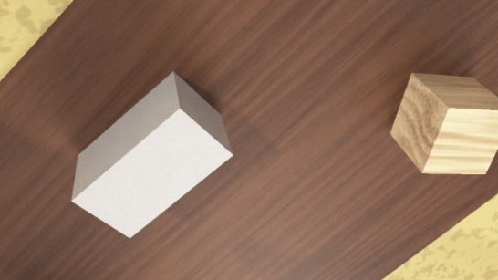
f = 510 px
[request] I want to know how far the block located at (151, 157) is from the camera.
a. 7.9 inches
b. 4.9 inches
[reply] a. 7.9 inches
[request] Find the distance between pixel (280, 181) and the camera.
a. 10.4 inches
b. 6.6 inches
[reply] a. 10.4 inches
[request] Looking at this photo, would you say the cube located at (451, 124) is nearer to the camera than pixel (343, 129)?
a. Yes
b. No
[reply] a. Yes
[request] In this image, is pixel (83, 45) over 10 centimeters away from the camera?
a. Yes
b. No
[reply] a. Yes
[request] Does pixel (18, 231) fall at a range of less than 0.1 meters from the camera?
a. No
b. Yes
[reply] a. No
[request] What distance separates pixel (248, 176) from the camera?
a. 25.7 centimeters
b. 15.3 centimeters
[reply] a. 25.7 centimeters
